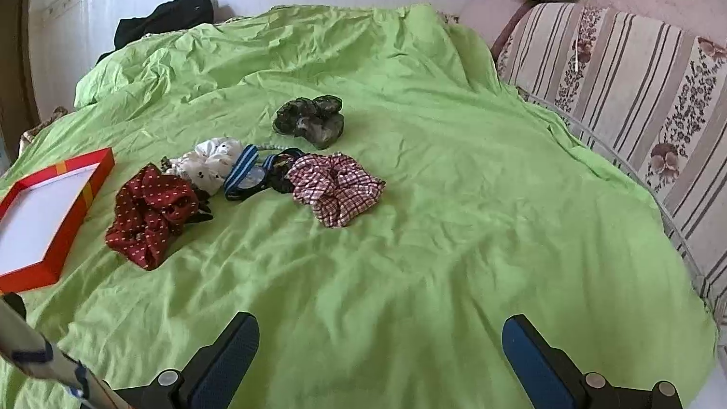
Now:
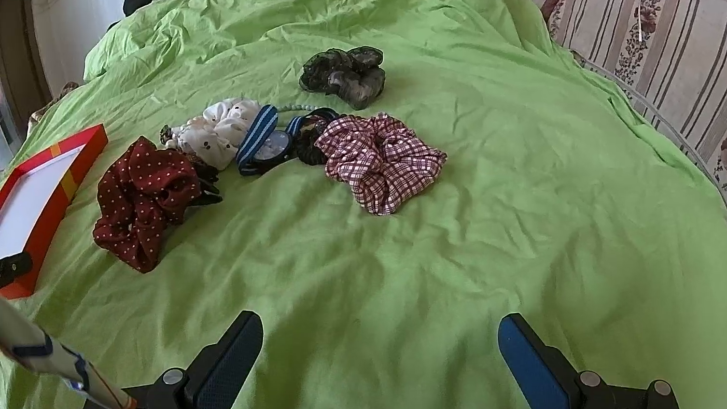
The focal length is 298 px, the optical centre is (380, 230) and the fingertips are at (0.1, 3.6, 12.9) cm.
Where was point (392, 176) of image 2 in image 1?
[343, 198]
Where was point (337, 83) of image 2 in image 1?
[303, 127]
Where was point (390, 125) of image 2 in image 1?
[343, 161]
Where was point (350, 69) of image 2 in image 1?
[315, 115]
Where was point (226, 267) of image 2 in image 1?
[218, 264]
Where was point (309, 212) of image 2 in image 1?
[281, 227]
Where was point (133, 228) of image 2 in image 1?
[143, 235]
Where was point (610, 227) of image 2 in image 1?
[529, 231]
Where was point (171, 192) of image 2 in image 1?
[176, 208]
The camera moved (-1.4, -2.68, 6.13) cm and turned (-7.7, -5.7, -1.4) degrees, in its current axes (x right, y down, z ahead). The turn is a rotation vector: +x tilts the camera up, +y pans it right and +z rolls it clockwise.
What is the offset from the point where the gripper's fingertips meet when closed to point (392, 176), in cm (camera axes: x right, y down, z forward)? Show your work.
In image 1: (343, 198)
Lens distortion: too large to triangulate
Estimated depth ≈ 19.1 cm
Right of the camera = (x − centre x) × depth ÷ focal length = (392 − 380) × 19.1 ÷ 298 = 0.8 cm
Down from the camera = (y − centre y) × depth ÷ focal length = (176 − 230) × 19.1 ÷ 298 = -3.5 cm
Offset = (right, down, depth) − fingertips = (0.8, -3.5, 19.1) − (0.1, 3.6, 12.9) = (0.7, -7.1, 6.2) cm
If I closed now, would that point be between the fingertips? no
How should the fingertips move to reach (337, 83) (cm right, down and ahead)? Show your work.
In image 1: (303, 127)
Lens distortion: too large to triangulate
Estimated depth ≈ 28.4 cm
Right of the camera ≈ -4.5 cm
Down from the camera ≈ -15.4 cm
Offset = (right, down, depth) − fingertips = (-4.5, -15.4, 28.4) − (0.1, 3.6, 12.9) = (-4.6, -19.0, 15.5) cm
If I closed now, would that point be between the fingertips? no
